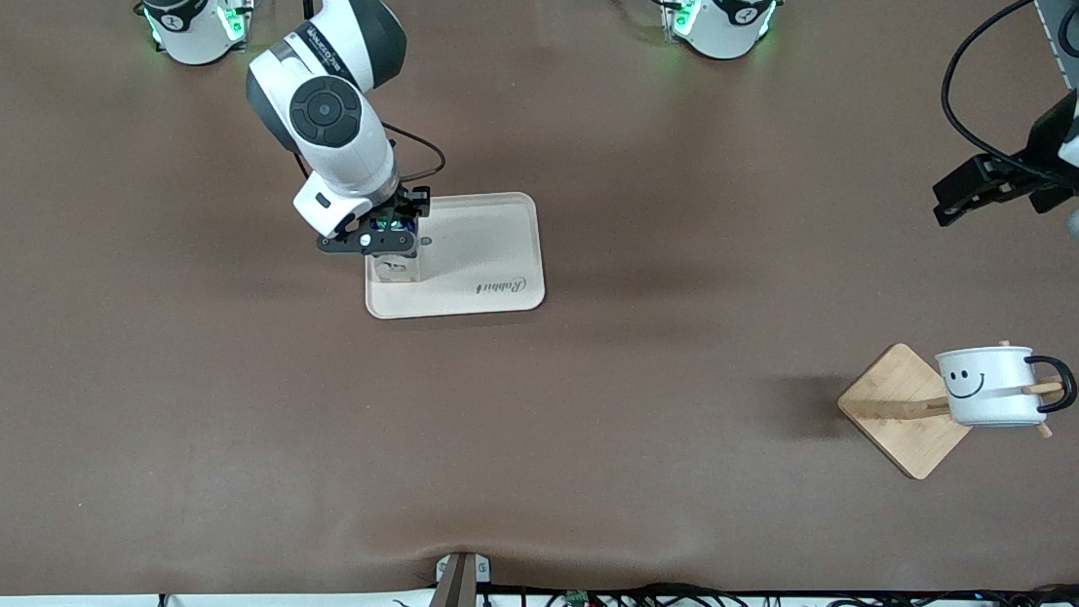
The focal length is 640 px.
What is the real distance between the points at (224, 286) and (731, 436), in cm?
87.6
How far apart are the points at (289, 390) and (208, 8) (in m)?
0.723
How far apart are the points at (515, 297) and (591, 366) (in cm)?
17.0
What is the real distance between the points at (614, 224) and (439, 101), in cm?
40.6
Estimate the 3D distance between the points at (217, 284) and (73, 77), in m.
0.562
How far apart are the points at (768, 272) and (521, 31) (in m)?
0.652
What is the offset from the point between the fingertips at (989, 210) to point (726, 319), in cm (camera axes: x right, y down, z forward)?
-6.7, 15.0, 45.2
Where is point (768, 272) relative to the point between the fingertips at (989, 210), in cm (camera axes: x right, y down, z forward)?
1.7, 7.2, 47.9
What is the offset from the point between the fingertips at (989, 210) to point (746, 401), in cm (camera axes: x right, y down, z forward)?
-5.7, 27.8, 40.2
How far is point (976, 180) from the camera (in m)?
0.551
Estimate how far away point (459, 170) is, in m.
1.190
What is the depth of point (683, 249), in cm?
112.2
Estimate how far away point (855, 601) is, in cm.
93.8
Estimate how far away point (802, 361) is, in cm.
105.4
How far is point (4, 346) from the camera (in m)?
1.092
